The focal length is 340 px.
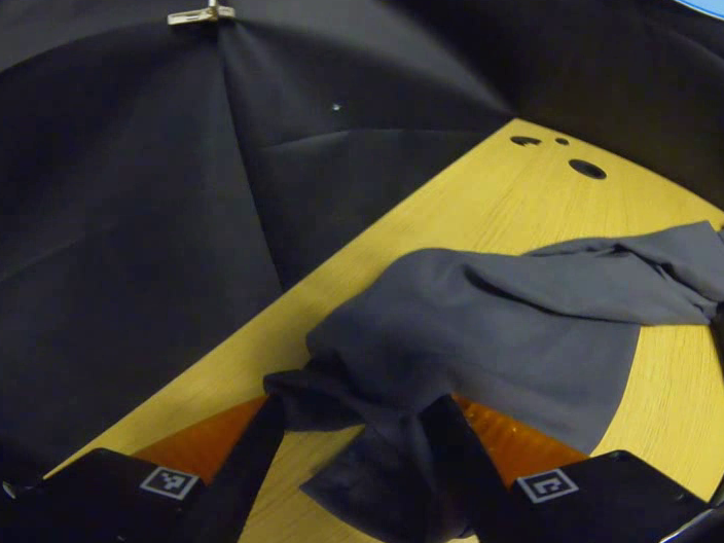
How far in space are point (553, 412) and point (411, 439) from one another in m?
0.07

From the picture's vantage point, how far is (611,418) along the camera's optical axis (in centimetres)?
12.5

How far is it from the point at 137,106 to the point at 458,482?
0.52 meters

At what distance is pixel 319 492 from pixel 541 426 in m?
0.11

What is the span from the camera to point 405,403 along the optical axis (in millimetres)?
139

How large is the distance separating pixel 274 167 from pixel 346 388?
0.44 metres

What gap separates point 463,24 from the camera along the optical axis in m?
0.34

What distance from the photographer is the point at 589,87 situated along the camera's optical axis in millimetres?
321

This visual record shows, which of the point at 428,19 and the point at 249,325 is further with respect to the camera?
the point at 428,19

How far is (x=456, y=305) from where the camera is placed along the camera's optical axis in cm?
18.1

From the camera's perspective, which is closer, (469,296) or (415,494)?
(415,494)

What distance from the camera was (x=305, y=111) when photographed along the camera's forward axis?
1.457 ft

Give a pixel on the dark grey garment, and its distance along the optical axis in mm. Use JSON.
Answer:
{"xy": [508, 327], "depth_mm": 172}

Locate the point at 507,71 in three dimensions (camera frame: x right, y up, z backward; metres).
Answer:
(0.228, 0.353, -0.388)

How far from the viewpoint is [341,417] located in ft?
0.46

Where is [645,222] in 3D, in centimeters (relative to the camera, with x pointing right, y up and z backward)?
(31.5, 5.9, -26.1)

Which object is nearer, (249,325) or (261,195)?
(249,325)

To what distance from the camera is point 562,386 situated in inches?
5.66
